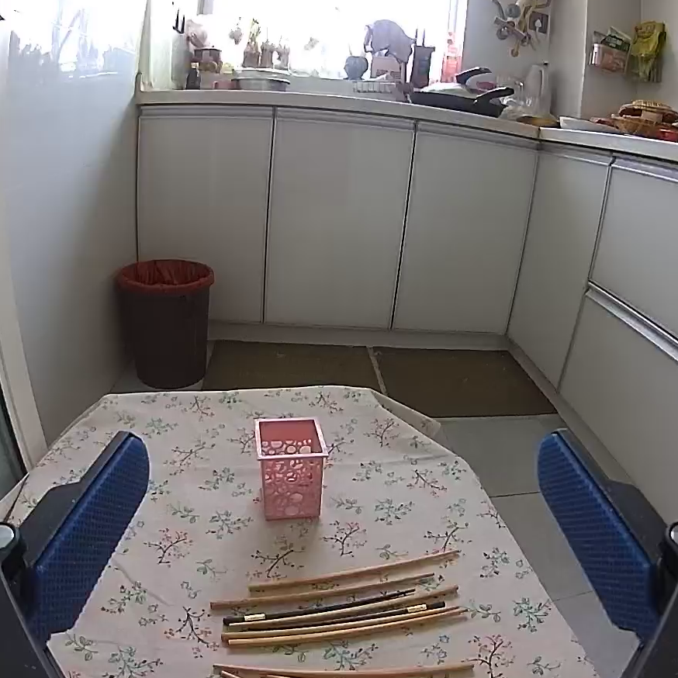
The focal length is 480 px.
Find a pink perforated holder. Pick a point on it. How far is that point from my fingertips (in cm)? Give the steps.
Where the fingertips would meet: pixel (345, 429), depth: about 13.1 cm
Pink perforated holder: pixel (290, 467), depth: about 50.5 cm
Ahead = object depth - fingertip depth = 50.5 - 13.1 = 37.4 cm
Right of the fingertips: about -6.2 cm
Down from the fingertips: about 14.5 cm
Straight-line distance = sqrt(ahead^2 + right^2 + down^2) = sqrt(37.4^2 + (-6.2)^2 + 14.5^2) = 40.6 cm
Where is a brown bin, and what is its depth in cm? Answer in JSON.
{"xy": [164, 318], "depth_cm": 115.0}
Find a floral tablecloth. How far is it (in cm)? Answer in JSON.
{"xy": [160, 572], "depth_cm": 42.7}
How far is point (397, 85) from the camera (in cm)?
165.9
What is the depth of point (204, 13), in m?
1.689
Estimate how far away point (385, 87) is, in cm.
166.6
